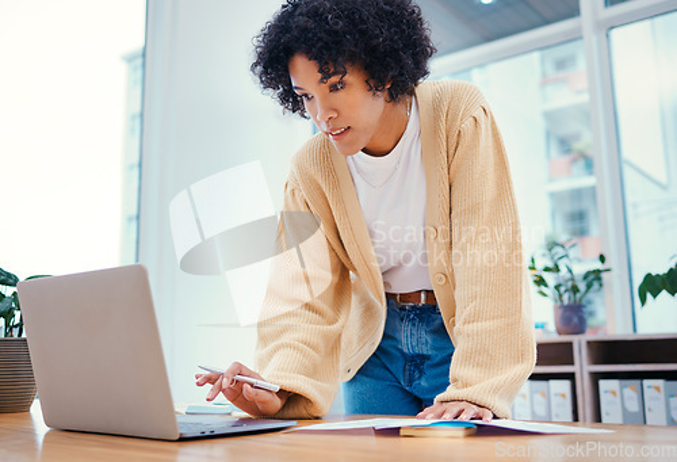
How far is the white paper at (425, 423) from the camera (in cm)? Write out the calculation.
Endpoints: (296, 427), (612, 431)
True size ≈ 37.8 cm
Size in the image = √((612 - 296)² + (431 - 427)²) = 316 px
Focal length ≈ 630 px
Depth = focal length · true size / size in the image = 630 · 37.8 / 316 = 75.4 cm
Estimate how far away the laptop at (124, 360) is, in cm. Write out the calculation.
Endpoints: (43, 421), (294, 421)
True size ≈ 29.6 cm
Size in the image = 294 - 43 = 251 px
Depth = focal length · true size / size in the image = 630 · 29.6 / 251 = 74.3 cm
